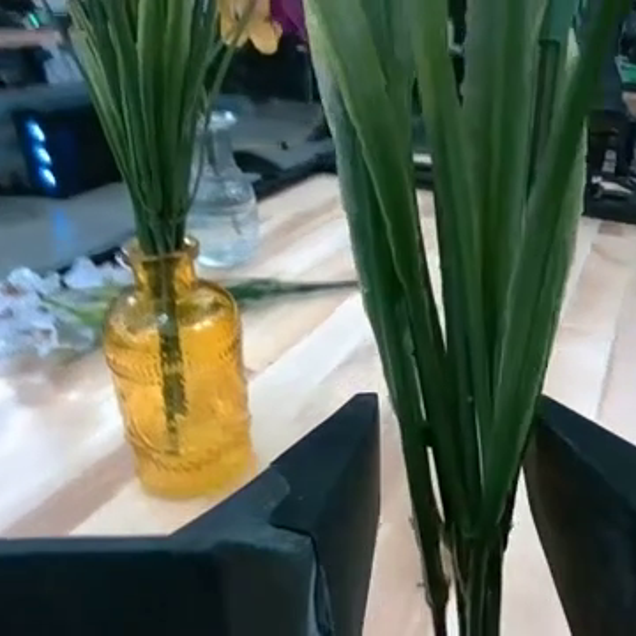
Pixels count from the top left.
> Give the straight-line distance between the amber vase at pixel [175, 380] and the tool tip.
~19.8 centimeters.
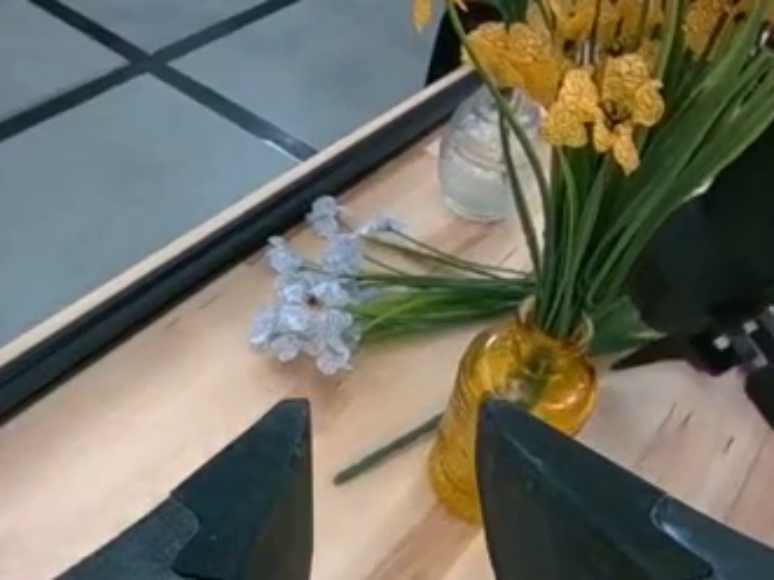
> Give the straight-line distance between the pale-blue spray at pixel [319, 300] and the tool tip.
~30.0 centimeters.
